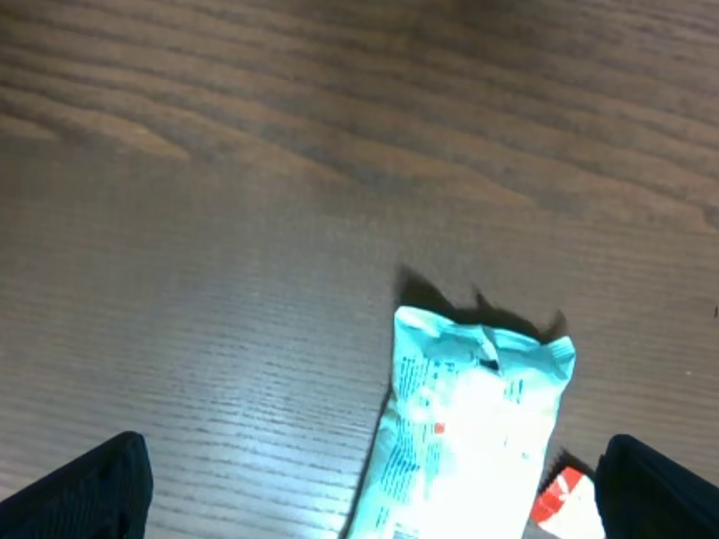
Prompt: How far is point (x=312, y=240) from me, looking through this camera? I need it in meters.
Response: 0.252

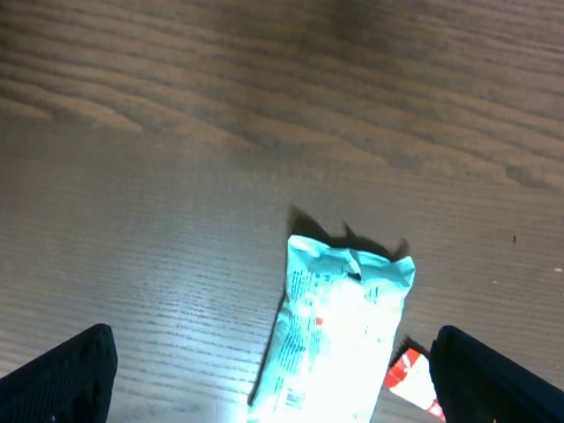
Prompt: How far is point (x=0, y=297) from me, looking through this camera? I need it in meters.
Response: 0.251

